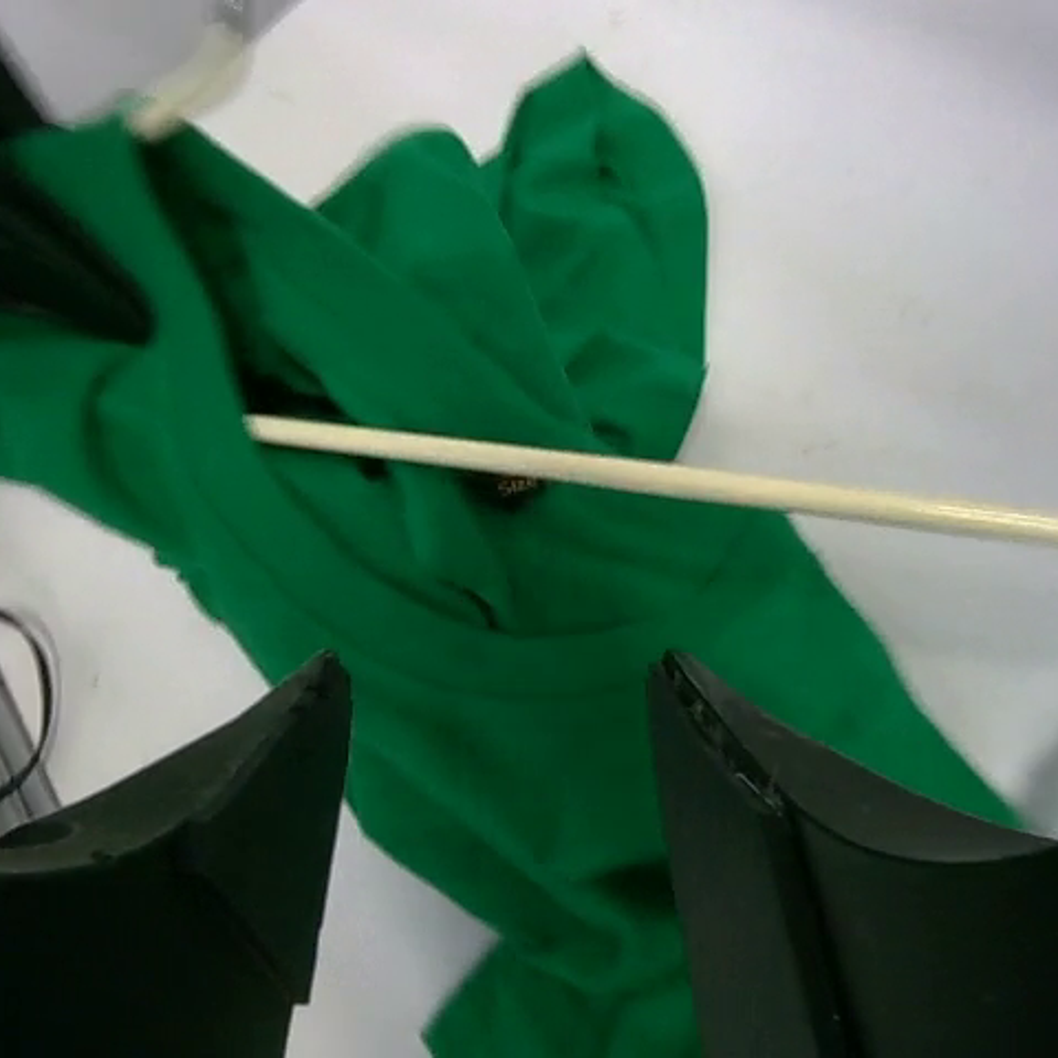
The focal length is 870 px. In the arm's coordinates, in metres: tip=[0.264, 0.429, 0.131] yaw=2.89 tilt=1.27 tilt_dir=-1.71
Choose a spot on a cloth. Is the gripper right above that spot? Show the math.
Cloth: pixel (514, 296)
Spot straight below the gripper: (617, 758)
Offset right in the image ~ -0.006 m
Offset up in the image ~ 0.103 m
Image right, in the arm's axes = (cos(yaw), sin(yaw)) = (cos(2.89), sin(2.89)) = (-0.969, 0.249)
Image up, in the arm's axes = (-sin(yaw), cos(yaw)) = (-0.249, -0.969)
Move = offset right * image right + offset up * image up = -0.006 * (-0.969, 0.249) + 0.103 * (-0.249, -0.969) = (-0.020, -0.101) m
Target = tip + move = (0.264, 0.429) + (-0.020, -0.101) = (0.244, 0.328) m
Distance to move = sqrt((-0.020)**2 + (-0.101)**2) = 0.103 m
Lined up (within 0.02 m)? 0.103 >= 0.02, so no
